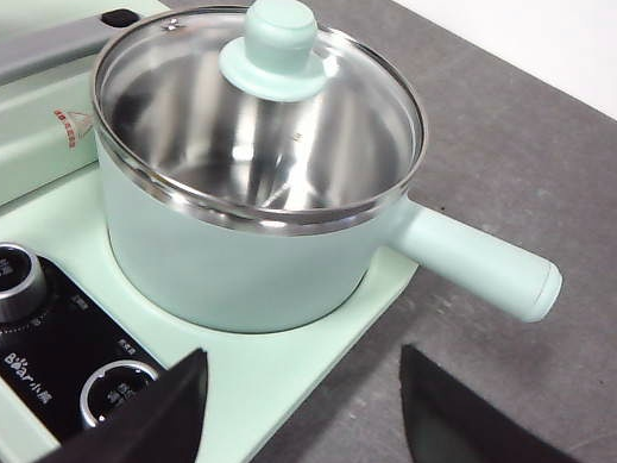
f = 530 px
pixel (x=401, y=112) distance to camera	0.28 m
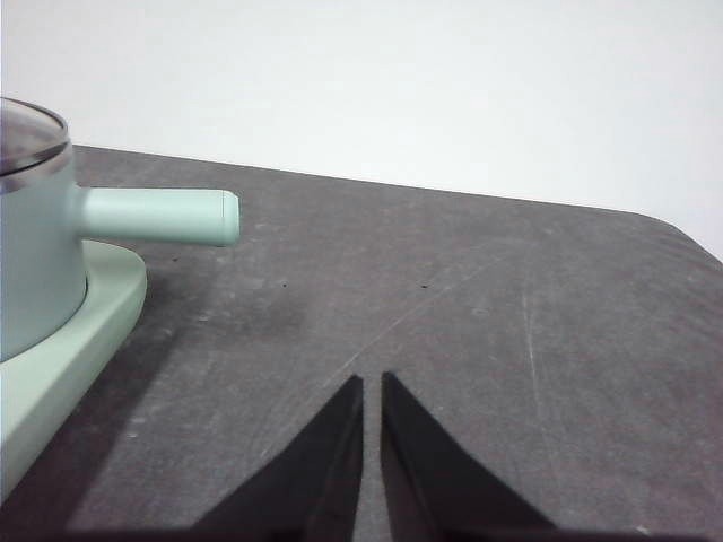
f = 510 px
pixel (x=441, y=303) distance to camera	0.45 m
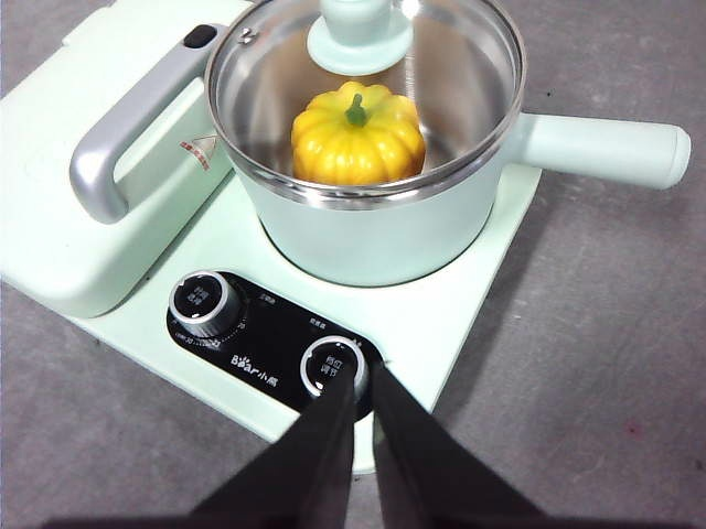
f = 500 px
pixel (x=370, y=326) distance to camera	0.28 m
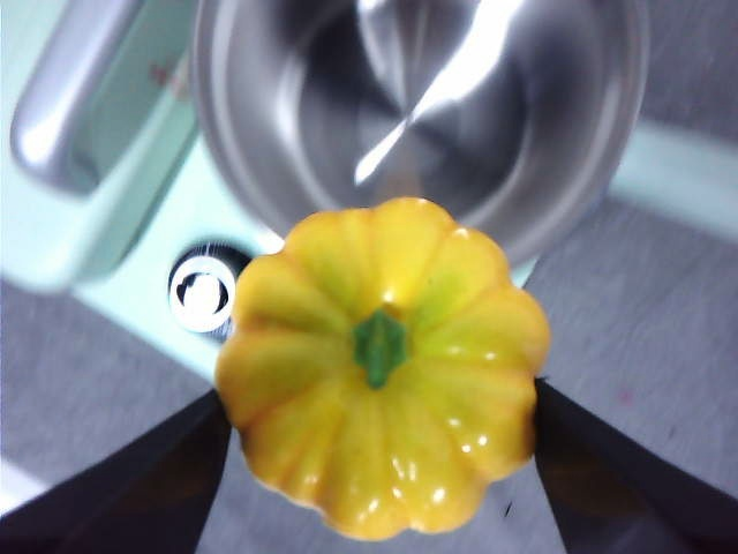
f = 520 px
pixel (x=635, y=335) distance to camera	0.32 m
